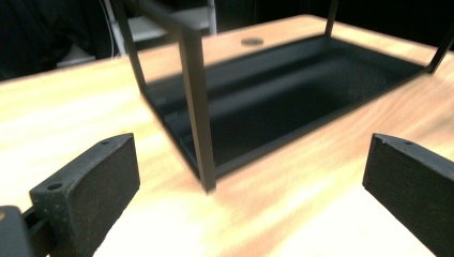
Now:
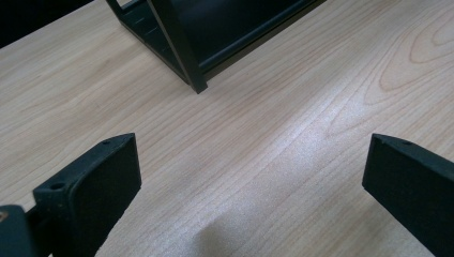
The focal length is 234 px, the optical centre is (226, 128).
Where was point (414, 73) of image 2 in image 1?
hidden
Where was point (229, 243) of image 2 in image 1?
out of view
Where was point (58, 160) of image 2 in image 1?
hidden
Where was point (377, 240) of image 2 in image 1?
out of view
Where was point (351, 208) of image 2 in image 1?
out of view
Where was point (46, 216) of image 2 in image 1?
on the gripper
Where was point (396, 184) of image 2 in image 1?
on the gripper
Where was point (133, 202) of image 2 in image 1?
out of view
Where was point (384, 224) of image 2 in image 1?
out of view
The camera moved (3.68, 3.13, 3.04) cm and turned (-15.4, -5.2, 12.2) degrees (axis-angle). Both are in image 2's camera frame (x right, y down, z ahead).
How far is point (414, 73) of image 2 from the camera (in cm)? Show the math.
Match in image 1: hidden, so can't triangulate
Depth ≈ 20.1 cm
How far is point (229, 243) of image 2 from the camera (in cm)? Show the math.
Match in image 1: out of view, so can't triangulate
Depth ≈ 15.6 cm
